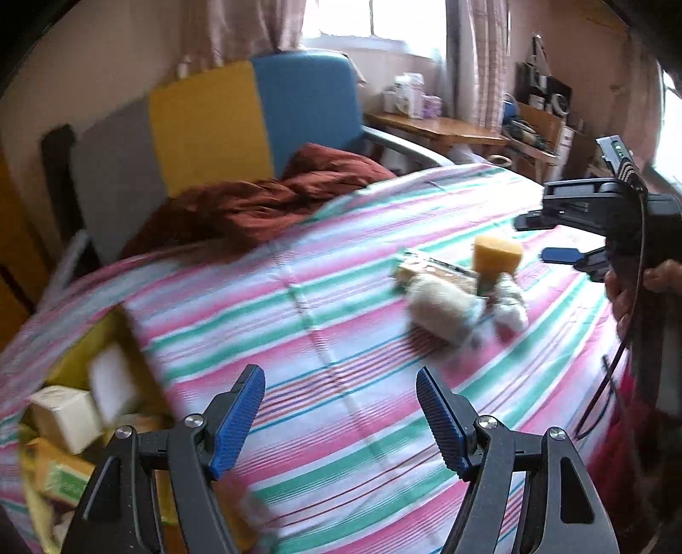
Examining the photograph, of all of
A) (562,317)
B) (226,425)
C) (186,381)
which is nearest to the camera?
(226,425)

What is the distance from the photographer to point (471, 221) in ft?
1.268

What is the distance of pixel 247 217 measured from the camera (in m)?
0.325

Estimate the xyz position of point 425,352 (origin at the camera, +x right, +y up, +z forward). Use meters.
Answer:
(0.078, -0.049, 0.226)

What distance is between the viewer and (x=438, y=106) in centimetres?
108.2

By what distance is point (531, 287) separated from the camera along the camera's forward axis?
279 mm

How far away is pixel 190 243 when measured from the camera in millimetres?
353

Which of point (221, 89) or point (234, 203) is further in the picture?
point (221, 89)

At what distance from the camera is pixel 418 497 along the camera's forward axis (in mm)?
139

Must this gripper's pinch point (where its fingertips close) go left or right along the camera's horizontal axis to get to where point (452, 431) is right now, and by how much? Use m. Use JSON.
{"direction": "right", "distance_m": 0.037}

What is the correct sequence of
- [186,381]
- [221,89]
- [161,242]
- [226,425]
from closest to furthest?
[226,425]
[186,381]
[161,242]
[221,89]

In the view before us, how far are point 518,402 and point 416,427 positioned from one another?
0.102 m

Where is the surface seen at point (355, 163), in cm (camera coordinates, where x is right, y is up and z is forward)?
(3.9, 33.4, 58.9)

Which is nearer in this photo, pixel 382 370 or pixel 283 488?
pixel 283 488

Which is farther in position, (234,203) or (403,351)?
(234,203)

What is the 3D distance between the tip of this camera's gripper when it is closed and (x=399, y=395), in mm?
96

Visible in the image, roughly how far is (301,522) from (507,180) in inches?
30.25

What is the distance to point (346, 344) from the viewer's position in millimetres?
237

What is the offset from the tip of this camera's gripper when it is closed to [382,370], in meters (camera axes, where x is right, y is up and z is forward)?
(0.038, -0.027, 0.086)

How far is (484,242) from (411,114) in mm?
1084

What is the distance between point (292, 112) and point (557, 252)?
2.868 ft

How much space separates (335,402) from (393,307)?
118 mm

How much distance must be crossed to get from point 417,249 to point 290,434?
0.882 ft

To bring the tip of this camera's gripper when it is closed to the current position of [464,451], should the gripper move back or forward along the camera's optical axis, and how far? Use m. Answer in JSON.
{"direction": "back", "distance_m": 0.066}

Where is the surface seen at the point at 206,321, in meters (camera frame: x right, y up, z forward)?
(-0.145, -0.025, 0.259)

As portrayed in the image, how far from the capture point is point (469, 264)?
31.4 cm

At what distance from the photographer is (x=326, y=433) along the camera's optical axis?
0.588 ft
